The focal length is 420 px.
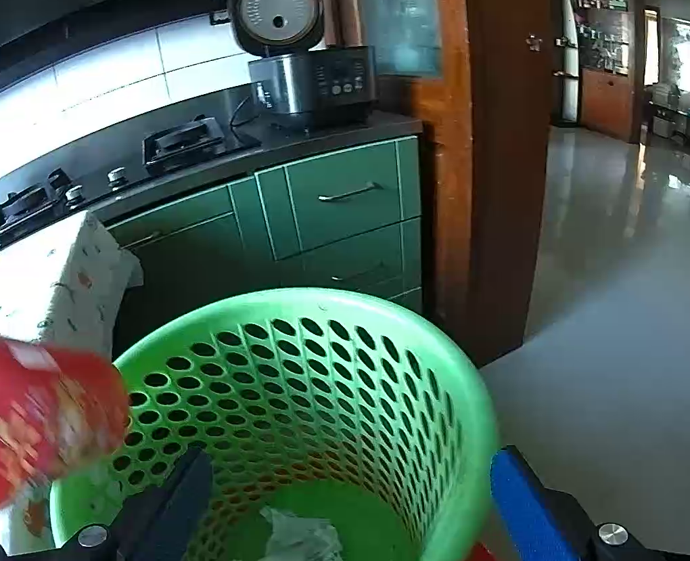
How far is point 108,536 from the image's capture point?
0.202 ft

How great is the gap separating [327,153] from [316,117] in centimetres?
9.4

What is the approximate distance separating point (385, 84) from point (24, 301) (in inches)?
39.23

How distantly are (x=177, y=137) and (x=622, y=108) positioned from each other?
4.705m

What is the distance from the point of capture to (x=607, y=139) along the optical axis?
12.619 feet

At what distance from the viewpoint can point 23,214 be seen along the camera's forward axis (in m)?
0.785

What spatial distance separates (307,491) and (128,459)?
205mm

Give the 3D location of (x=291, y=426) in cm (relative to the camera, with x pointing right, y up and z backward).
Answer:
(-5.1, -13.7, -37.5)

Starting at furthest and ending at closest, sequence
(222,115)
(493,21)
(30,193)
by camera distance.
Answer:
(222,115) → (30,193) → (493,21)

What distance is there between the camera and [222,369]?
331 mm

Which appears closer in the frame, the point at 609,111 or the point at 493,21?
the point at 493,21

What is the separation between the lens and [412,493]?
12.49 inches

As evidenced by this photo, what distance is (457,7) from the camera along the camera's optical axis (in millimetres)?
706

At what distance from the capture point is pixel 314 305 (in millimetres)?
319

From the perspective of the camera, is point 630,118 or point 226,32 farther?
point 630,118

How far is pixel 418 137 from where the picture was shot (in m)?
0.951

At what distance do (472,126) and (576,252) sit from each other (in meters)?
1.299

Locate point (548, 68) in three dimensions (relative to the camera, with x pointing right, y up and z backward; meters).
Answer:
(0.489, 0.541, -0.841)

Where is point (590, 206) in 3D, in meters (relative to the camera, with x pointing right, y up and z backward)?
(1.523, 0.512, -2.263)

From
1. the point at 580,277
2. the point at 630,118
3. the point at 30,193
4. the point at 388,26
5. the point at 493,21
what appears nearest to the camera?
the point at 493,21

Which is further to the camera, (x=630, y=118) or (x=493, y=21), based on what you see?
(x=630, y=118)

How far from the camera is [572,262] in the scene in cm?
172.4

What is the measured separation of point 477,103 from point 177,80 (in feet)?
2.821
